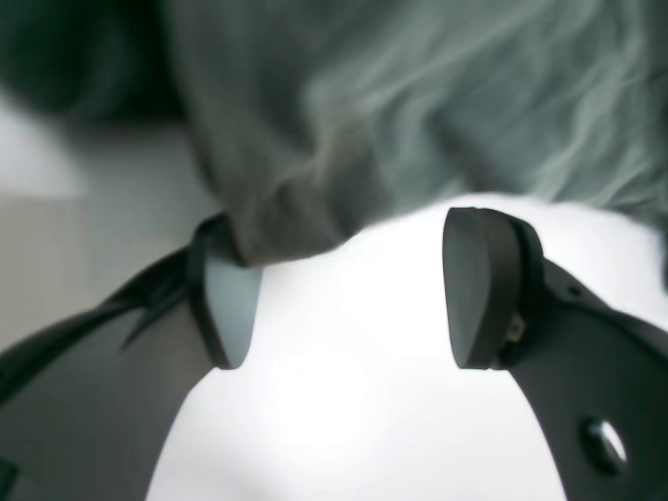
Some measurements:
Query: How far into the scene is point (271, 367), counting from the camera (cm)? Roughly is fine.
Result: Along the camera's viewing axis, point (271, 367) is 12 cm out.
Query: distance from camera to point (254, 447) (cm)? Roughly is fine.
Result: From where the picture was taken, point (254, 447) is about 12 cm away.
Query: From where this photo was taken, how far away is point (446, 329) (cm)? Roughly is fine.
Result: In this image, the depth of point (446, 329) is roughly 16 cm.
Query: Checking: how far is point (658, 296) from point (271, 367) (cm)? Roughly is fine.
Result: The direct distance between point (658, 296) and point (271, 367) works out to 24 cm.
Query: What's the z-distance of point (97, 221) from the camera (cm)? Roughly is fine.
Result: In camera coordinates, point (97, 221) has a depth of 10 cm.
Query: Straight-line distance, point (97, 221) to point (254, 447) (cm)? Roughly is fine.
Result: The estimated distance from point (254, 447) to point (97, 221) is 8 cm.
